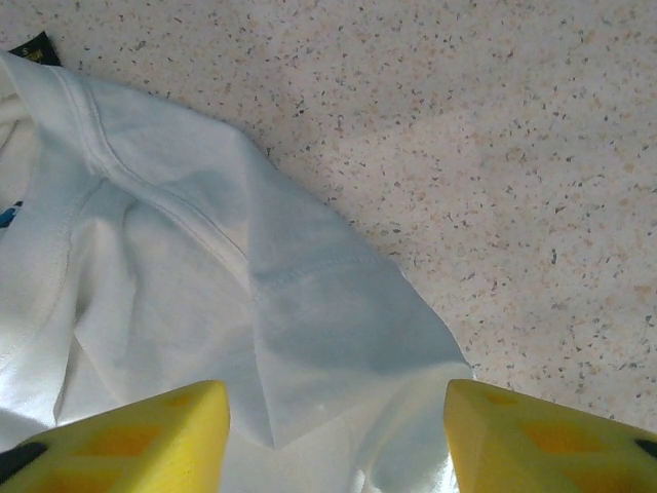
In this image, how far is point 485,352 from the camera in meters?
0.206

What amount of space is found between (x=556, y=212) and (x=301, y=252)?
0.131 metres

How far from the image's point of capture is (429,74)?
8.26 inches

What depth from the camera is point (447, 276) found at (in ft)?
0.684

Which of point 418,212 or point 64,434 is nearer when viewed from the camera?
point 64,434

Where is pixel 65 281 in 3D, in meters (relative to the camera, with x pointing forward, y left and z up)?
(0.202, 0.135, -0.016)

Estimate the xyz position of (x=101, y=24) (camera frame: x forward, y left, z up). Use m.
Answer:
(0.231, 0.133, 0.132)

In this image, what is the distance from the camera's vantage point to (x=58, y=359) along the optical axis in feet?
0.674

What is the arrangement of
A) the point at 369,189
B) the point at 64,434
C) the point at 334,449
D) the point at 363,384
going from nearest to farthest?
the point at 64,434, the point at 363,384, the point at 334,449, the point at 369,189

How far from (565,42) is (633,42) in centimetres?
3.2

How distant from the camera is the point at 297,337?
0.176 meters

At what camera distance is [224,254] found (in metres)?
0.201

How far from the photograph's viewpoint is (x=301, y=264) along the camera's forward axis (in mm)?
185

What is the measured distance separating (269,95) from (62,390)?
194 millimetres

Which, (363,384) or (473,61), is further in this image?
(473,61)

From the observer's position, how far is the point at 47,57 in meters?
0.232

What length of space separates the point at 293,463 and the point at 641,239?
0.683ft
